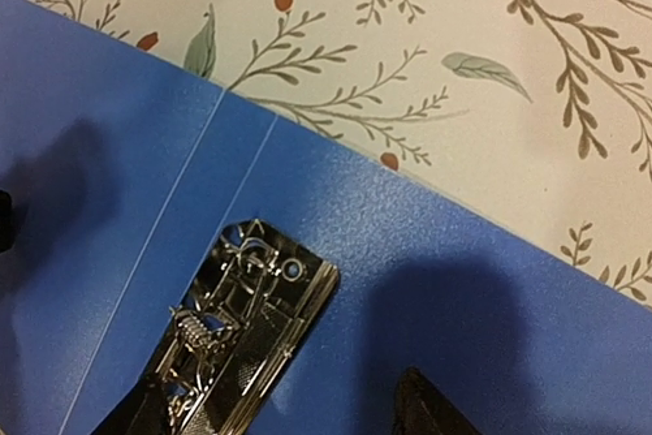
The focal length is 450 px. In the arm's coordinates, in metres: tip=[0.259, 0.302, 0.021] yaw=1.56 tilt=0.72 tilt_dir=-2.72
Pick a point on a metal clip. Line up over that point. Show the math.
Metal clip: at (260, 289)
Spot straight below the gripper: (297, 379)
Offset right in the image ≈ -0.008 m
Offset up in the image ≈ 0.024 m
Image right, in the arm's axes = (cos(yaw), sin(yaw)) = (cos(1.56), sin(1.56)) = (0.011, 1.000)
Image up, in the arm's axes = (-sin(yaw), cos(yaw)) = (-1.000, 0.011)
Move = offset right × image right + offset up × image up = -0.008 × (0.011, 1.000) + 0.024 × (-1.000, 0.011) = (-0.024, -0.008) m
Goal = tip + move = (0.259, 0.302) + (-0.024, -0.008) = (0.235, 0.294) m
Length of the move = √((-0.024)² + (-0.008)²) = 0.025 m
Lined up before the move (within 0.02 m)? 0.025 ≥ 0.02, so no
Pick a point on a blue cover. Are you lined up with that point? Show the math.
Blue cover: at (126, 159)
Spot straight below the gripper: (297, 379)
Offset right in the image ≈ -0.053 m
Offset up in the image ≈ 0.062 m
Image right, in the arm's axes = (cos(yaw), sin(yaw)) = (cos(1.56), sin(1.56)) = (0.011, 1.000)
Image up, in the arm's axes = (-sin(yaw), cos(yaw)) = (-1.000, 0.011)
Move = offset right × image right + offset up × image up = -0.053 × (0.011, 1.000) + 0.062 × (-1.000, 0.011) = (-0.063, -0.052) m
Goal = tip + move = (0.259, 0.302) + (-0.063, -0.052) = (0.196, 0.250) m
Length of the move = √((-0.063)² + (-0.052)²) = 0.082 m
Lined up (within 0.02 m)? 0.082 ≥ 0.02, so no
